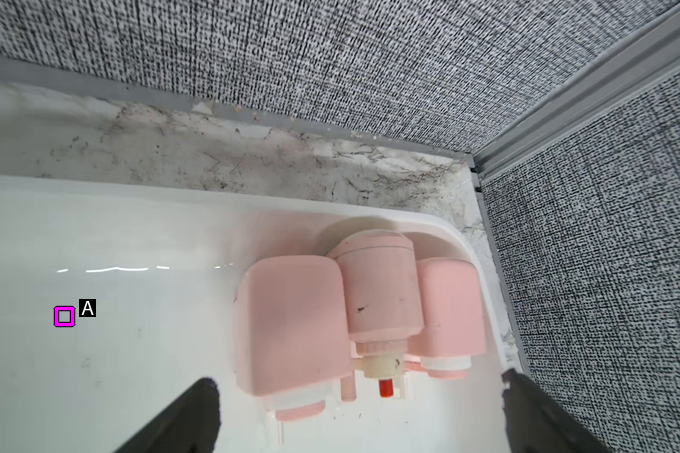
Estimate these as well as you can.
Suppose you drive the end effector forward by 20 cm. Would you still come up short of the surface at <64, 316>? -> Nope
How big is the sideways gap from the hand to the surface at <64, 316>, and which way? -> Left: 17.6 cm
